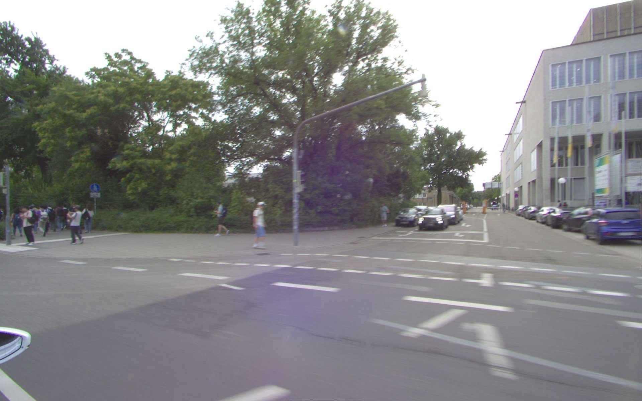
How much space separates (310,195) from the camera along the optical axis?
839 inches

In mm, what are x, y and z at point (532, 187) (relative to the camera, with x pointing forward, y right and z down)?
(48636, 31319, -2688)

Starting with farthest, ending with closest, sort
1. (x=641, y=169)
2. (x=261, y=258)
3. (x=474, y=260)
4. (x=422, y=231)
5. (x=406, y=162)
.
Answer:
(x=406, y=162) > (x=422, y=231) > (x=641, y=169) > (x=261, y=258) > (x=474, y=260)

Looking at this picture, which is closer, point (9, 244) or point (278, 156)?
point (9, 244)

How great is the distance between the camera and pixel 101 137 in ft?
79.3

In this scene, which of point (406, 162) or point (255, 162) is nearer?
point (255, 162)

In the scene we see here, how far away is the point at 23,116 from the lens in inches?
1109

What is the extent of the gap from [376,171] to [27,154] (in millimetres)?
34723

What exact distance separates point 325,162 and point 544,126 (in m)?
31.0

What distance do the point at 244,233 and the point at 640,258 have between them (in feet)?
55.9

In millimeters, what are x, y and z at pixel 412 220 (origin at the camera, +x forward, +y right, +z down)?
(26458, 7308, 1039)

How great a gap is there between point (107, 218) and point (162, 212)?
4.57m

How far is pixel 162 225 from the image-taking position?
19.0 m

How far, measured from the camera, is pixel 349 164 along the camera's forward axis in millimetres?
23673

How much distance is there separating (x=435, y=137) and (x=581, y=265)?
67669 mm

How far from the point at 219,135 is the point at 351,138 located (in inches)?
422

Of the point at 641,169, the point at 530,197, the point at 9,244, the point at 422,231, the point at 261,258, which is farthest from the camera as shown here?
the point at 530,197

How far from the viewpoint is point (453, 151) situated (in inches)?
2561

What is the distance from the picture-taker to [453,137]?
65.8 meters

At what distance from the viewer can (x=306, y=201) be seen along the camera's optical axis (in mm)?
21813

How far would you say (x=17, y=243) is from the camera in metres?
14.9

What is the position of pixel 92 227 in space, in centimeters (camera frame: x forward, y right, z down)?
(2015, -1407, 124)

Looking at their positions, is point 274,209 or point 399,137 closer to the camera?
point 274,209
